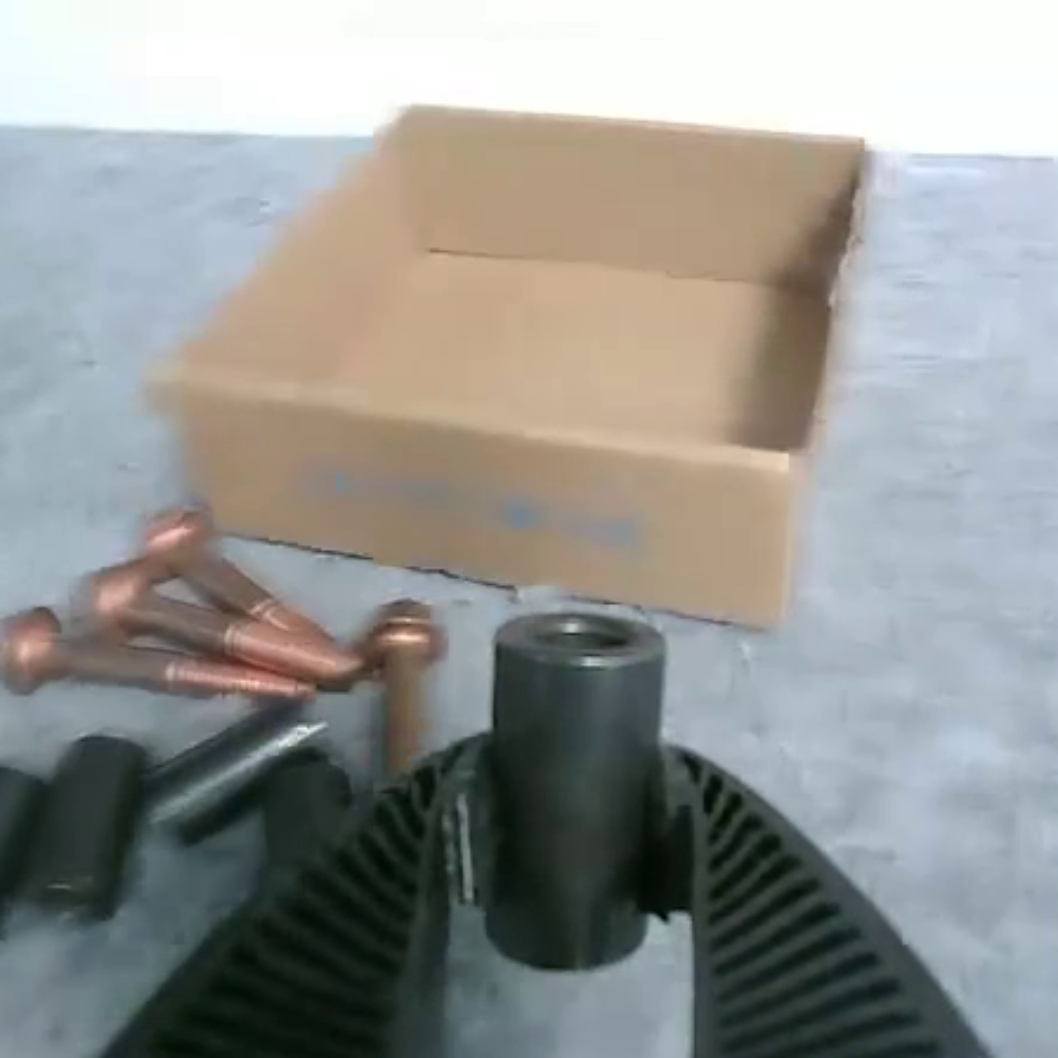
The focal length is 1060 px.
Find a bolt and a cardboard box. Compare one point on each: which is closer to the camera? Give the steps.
Bolt: at (178, 537), depth ≈ 26.5 cm
Cardboard box: at (530, 355), depth ≈ 32.9 cm
Compare the depths: 26.5 < 32.9
Answer: bolt
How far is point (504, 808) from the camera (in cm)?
11.9
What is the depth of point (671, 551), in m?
0.24
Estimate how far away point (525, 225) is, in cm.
35.5
